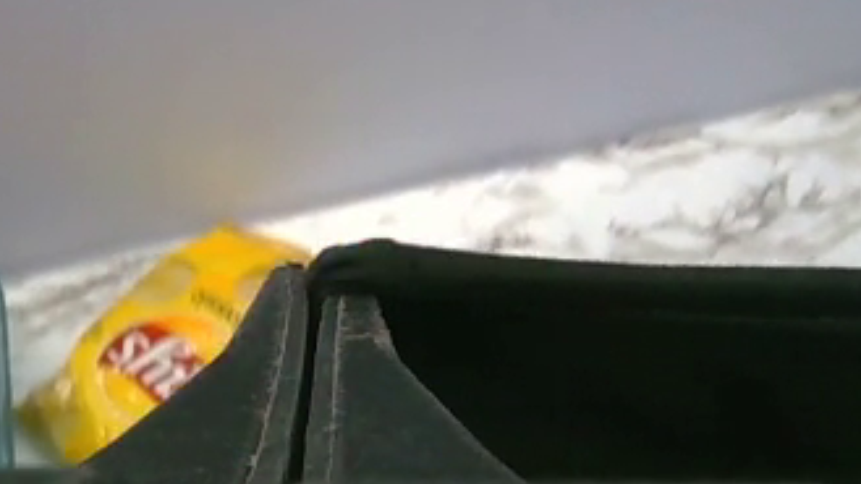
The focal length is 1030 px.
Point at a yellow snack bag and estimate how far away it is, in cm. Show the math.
Location: (176, 317)
Edges: (47, 441), (263, 235)
Size in pixels = √((263 − 47)² + (441 − 235)²) = 298 px
True size ≈ 20.4 cm
Distance = focal length × true size ÷ size in pixels = 1030 × 20.4 ÷ 298 = 70.5 cm
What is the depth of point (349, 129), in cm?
76.0
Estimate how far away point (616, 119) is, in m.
0.826
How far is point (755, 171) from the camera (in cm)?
80.5
